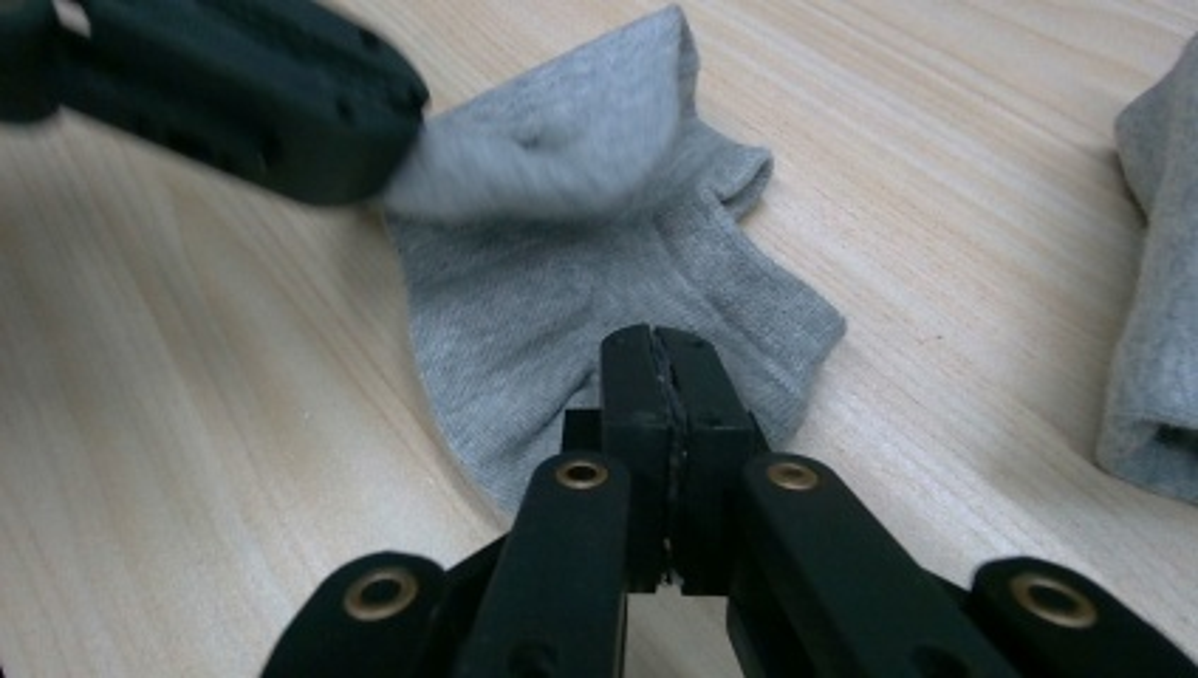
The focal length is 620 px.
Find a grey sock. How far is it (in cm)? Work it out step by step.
Location: (572, 193)
Edge pixels: (420, 359), (735, 220)
Size in the image = √((735 - 420)² + (359 - 220)²) = 344 px
Real size ≈ 6.0 cm
Depth = focal length × real size / size in the image = 620 × 6.0 / 344 = 10.8 cm
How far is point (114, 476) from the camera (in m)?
0.119
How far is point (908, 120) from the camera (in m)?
0.141
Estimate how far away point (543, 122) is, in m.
0.099
